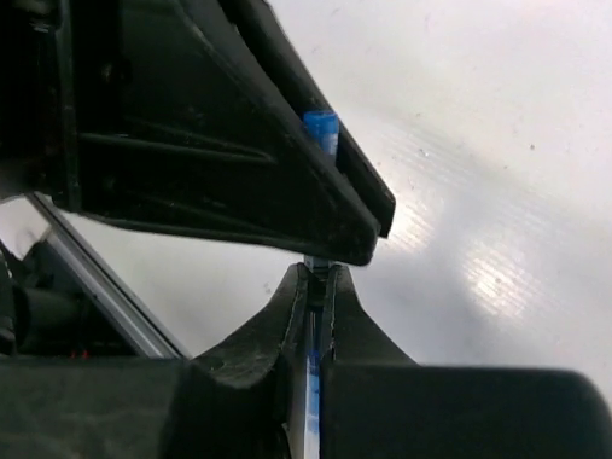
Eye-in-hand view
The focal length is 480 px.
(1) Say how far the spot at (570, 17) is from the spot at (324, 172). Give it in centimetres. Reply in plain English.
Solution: The direct distance between the spot at (570, 17) and the spot at (324, 172) works out to 31.0 centimetres.
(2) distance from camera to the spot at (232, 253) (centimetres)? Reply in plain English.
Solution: From the lens, the spot at (232, 253) is about 40.0 centimetres away.
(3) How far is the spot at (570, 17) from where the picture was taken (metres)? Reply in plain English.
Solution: The spot at (570, 17) is at a depth of 0.326 metres.
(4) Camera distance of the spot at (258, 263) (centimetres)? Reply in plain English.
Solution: The z-distance from the camera to the spot at (258, 263) is 38.6 centimetres.
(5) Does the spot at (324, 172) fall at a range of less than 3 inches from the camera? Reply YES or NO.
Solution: NO
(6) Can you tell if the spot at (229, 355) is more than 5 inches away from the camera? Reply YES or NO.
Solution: NO
